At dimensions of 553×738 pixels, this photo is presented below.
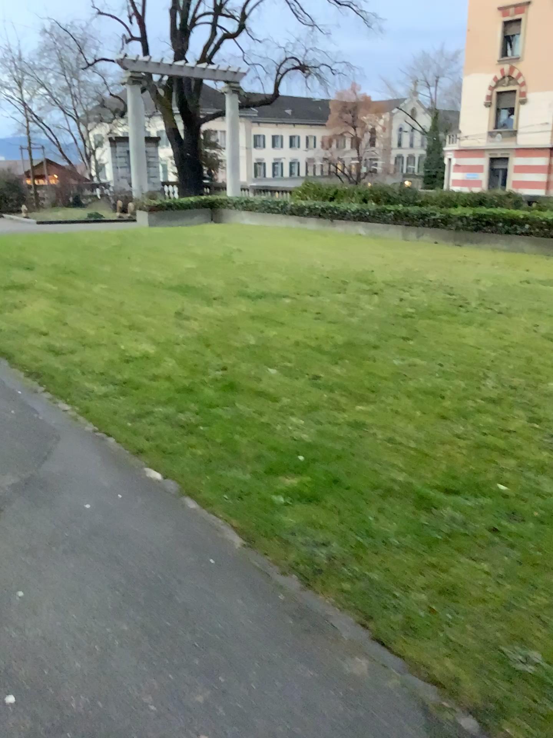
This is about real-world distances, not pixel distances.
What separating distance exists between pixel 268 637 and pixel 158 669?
37cm

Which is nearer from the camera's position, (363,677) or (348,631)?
(363,677)

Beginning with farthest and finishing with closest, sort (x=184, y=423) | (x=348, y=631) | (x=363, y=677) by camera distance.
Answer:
(x=184, y=423)
(x=348, y=631)
(x=363, y=677)

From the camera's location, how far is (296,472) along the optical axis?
3135 millimetres

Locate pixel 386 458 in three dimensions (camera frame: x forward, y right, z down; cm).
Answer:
(325, 59, 52)

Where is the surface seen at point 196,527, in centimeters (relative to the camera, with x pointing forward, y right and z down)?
(270, -35, 73)

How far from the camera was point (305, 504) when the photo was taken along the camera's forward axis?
112 inches

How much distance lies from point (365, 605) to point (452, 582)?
0.36 m

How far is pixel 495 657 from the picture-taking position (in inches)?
75.9

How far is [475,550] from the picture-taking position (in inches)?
97.5

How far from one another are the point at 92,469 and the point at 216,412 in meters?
0.93

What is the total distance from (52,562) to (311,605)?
3.43 feet

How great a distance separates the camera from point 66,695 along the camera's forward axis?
5.93ft

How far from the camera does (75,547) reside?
8.31ft

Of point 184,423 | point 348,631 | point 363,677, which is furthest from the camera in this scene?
point 184,423

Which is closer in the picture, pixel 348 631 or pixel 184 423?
pixel 348 631

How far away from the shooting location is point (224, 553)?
8.27 ft

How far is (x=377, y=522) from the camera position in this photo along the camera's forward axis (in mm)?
2689

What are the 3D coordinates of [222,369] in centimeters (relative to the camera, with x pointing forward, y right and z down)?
(468, -41, 6)

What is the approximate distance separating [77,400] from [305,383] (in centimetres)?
157

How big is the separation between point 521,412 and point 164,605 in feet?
8.32

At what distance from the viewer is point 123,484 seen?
3062mm
